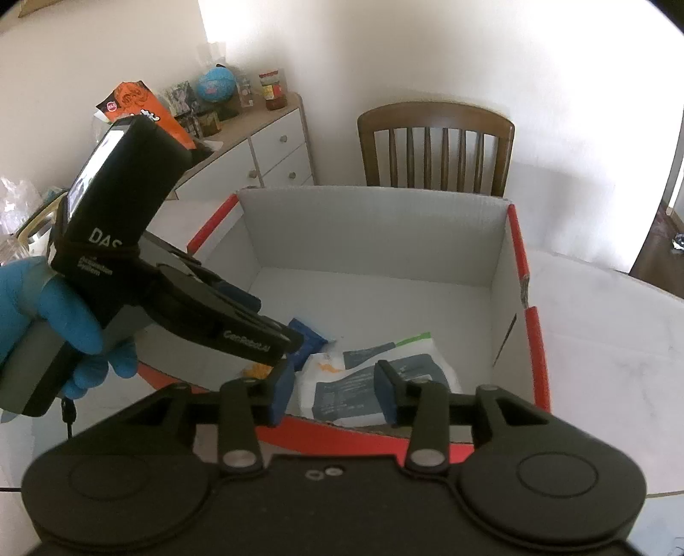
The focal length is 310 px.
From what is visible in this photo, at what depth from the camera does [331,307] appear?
33.2 cm

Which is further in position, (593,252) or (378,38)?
(593,252)

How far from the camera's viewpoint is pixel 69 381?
0.138 metres

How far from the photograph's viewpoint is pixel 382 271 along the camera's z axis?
13.51 inches

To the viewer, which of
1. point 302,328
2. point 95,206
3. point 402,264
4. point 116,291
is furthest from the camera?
point 402,264

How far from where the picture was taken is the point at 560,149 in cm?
71.1

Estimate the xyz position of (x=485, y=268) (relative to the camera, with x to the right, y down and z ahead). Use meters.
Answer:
(0.152, -0.025, 0.297)

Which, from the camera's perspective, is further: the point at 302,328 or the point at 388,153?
the point at 388,153

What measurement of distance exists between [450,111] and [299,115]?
50.3cm

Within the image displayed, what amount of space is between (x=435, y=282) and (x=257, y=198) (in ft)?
0.687

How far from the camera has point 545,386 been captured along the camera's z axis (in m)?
0.133

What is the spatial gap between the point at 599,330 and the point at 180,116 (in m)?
1.065

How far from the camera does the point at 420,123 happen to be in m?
0.798

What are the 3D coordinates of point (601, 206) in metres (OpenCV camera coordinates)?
(0.888, -0.287, 0.752)

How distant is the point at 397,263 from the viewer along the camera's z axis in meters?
0.329

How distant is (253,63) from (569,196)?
1171 mm

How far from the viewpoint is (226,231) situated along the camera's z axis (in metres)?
0.307

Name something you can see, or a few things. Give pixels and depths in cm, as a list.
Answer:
- tissue pack (346, 396): 22.2 cm
